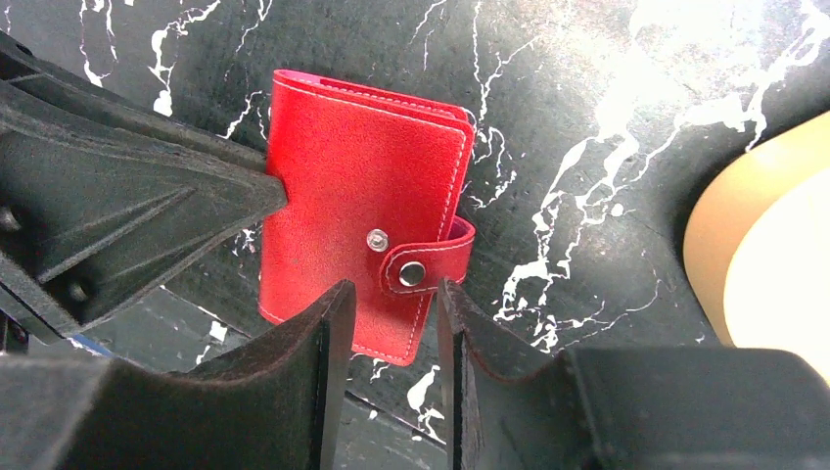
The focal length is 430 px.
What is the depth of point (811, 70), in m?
0.132
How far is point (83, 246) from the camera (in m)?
0.122
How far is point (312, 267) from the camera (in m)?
0.173
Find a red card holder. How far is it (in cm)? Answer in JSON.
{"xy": [370, 147], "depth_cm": 15.0}
